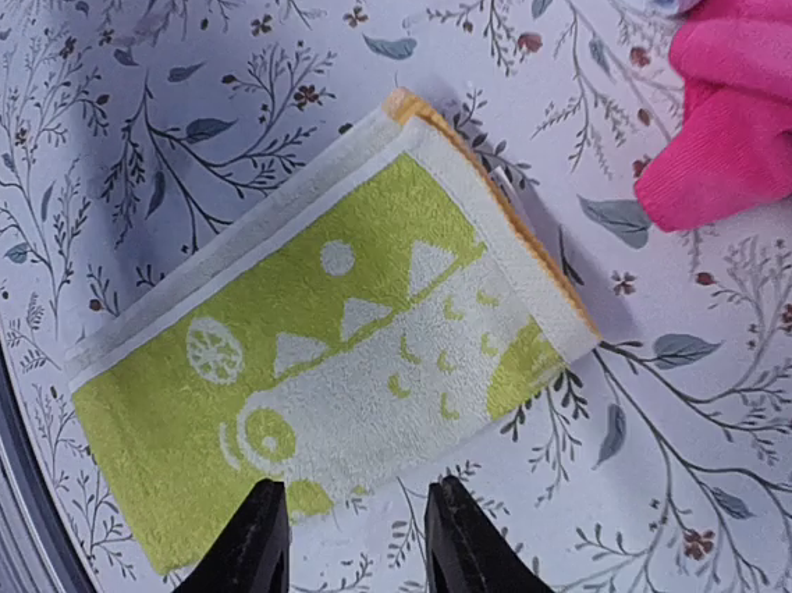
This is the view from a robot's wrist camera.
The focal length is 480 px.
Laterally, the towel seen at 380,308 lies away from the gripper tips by 0.4 in right.
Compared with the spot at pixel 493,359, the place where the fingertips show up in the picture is lower.
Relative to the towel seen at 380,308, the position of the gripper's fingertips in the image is lower.
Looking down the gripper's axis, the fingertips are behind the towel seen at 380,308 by 3.8 in.
